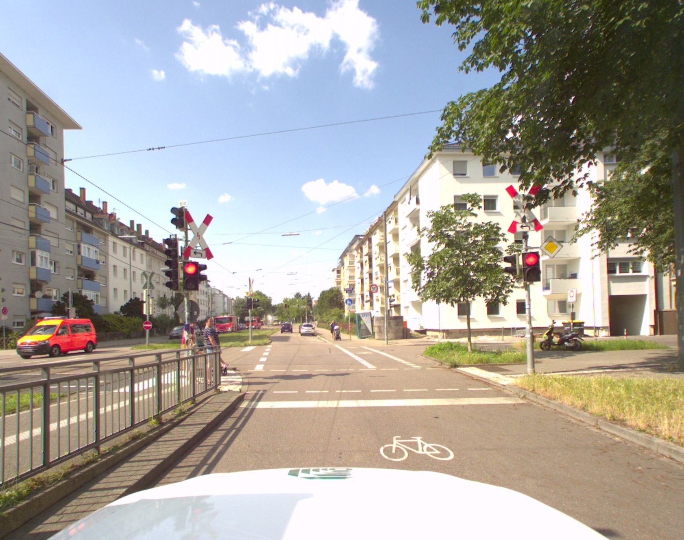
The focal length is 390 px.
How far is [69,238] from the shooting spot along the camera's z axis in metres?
42.6

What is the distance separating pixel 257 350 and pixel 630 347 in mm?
17160

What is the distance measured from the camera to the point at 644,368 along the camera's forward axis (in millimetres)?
10078

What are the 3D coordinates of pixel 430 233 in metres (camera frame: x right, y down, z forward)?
(3.38, -1.35, 16.06)

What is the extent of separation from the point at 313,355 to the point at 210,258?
8581mm

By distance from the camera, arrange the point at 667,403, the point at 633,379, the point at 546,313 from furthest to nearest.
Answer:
1. the point at 546,313
2. the point at 633,379
3. the point at 667,403

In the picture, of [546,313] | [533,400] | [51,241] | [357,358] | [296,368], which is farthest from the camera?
[51,241]

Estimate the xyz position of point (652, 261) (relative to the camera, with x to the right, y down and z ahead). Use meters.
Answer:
(12.60, -0.24, 17.25)

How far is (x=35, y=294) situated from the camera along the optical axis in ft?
108

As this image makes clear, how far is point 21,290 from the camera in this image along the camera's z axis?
32.3m

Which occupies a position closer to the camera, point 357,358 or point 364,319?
point 357,358

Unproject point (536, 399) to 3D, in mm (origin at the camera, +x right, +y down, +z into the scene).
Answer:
(3440, 2298, 7061)

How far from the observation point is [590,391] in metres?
6.38

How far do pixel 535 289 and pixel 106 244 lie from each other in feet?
166

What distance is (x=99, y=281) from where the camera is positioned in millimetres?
48881

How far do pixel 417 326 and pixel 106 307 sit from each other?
40.4 meters

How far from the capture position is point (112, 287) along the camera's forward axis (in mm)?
51683

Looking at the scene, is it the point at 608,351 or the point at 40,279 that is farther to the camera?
the point at 40,279

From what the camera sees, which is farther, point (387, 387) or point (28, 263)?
point (28, 263)

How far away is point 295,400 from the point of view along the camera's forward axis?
7316mm

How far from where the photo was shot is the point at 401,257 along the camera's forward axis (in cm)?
4339

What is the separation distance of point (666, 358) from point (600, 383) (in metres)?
6.37

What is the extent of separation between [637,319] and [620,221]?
2195 centimetres
